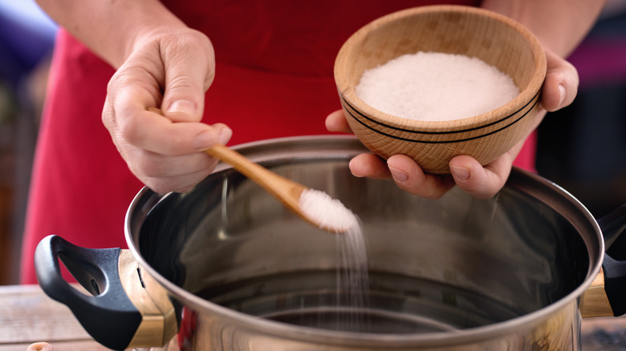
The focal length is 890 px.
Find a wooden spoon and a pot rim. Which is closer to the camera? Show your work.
Wooden spoon: at (277, 186), depth ≈ 54.4 cm
Pot rim: at (400, 340), depth ≈ 40.7 cm
Compare the depths: 40.7 < 54.4
Closer to the camera: pot rim
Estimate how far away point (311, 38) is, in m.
0.684
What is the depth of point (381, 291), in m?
0.628
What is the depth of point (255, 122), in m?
0.714
